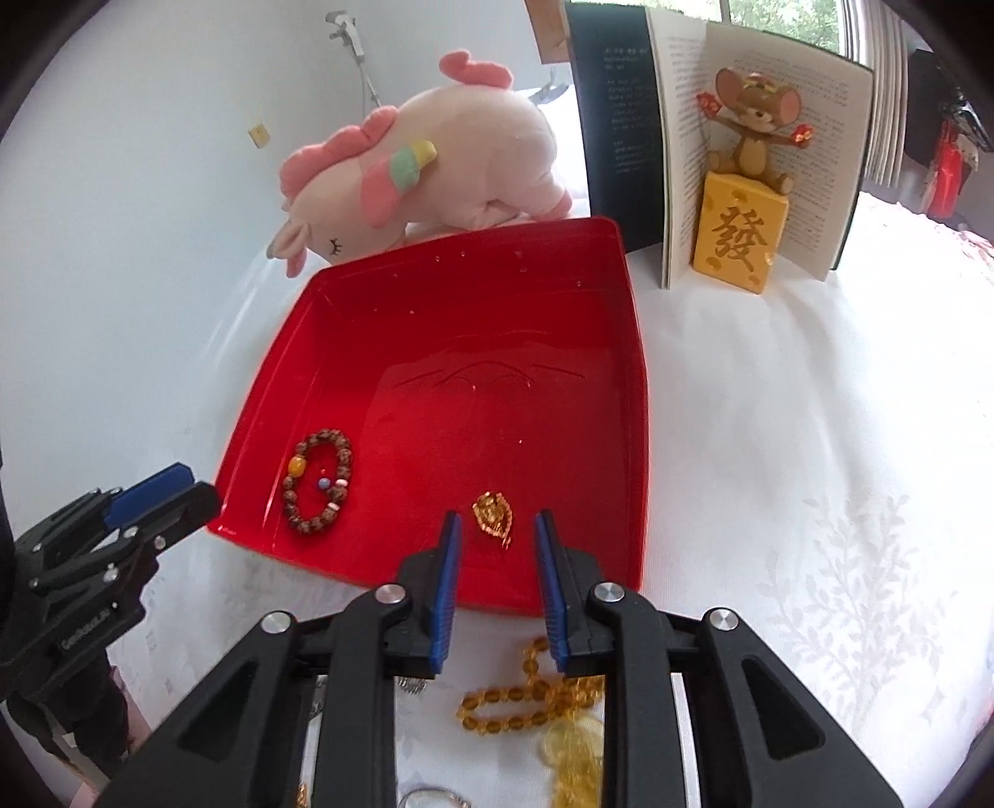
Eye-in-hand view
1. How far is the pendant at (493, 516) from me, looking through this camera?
0.209 m
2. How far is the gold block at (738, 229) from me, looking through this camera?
0.214 m
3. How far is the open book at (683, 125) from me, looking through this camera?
0.163 m
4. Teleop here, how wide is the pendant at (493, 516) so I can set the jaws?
0.021 m
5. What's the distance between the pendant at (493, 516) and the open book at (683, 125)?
0.273 m
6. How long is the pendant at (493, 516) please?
0.034 m
